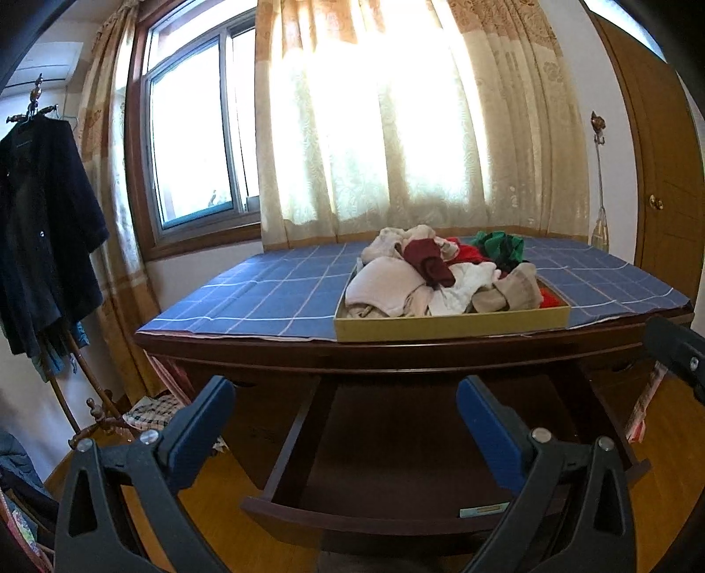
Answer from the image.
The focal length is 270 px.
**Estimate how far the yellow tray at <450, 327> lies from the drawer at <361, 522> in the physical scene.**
~21.6 cm

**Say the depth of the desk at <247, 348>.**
~35.4 cm

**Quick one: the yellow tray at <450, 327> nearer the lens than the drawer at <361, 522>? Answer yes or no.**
no

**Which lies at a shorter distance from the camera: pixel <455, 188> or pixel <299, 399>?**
pixel <299, 399>

